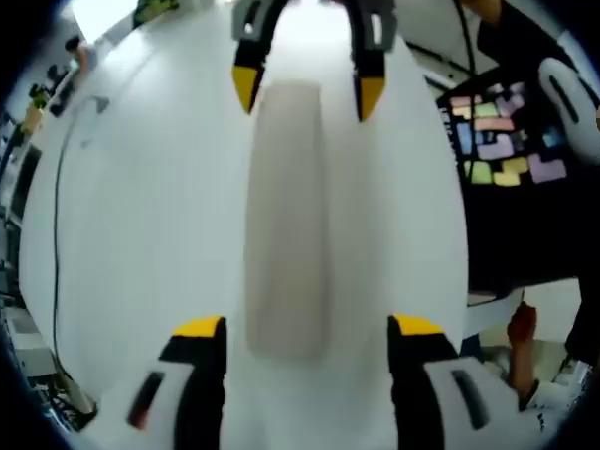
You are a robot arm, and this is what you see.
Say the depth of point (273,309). 14.2 centimetres
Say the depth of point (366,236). 15.6 centimetres
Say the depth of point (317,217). 16.0 centimetres
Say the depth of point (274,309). 14.2 centimetres
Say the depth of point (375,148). 17.7 centimetres
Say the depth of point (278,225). 15.8 centimetres
